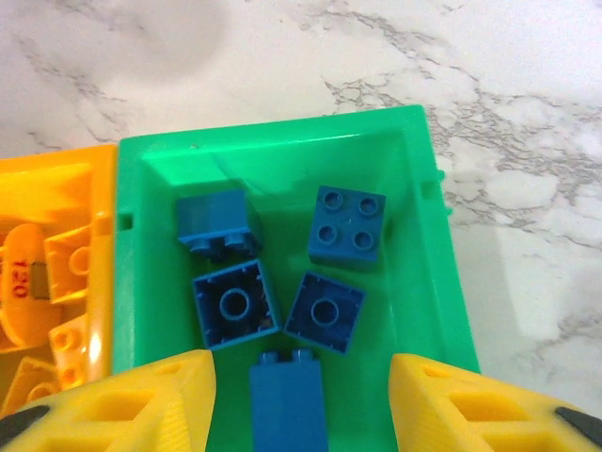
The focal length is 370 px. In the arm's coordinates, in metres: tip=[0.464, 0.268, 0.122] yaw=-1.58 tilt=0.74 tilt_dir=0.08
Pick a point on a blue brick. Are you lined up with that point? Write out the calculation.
Blue brick: at (287, 404)
Where the gripper would land if it went straight down: (317, 360)
Gap right in the picture ≈ -0.013 m
Gap up in the picture ≈ -0.018 m
Picture right, in the arm's axes = (cos(yaw), sin(yaw)) = (cos(-1.58), sin(-1.58)) = (-0.009, -1.000)
Picture up, in the arm's axes = (-sin(yaw), cos(yaw)) = (1.000, -0.009)
Move = gap right × picture right + gap up × picture up = -0.013 × (-0.009, -1.000) + (-0.018) × (1.000, -0.009) = (-0.018, 0.013) m
Target = tip + move = (0.464, 0.268) + (-0.018, 0.013) = (0.446, 0.281) m
Length of the move = √((-0.018)² + 0.013²) = 0.022 m
Lined up (within 0.02 m)? 0.022 ≥ 0.02, so no
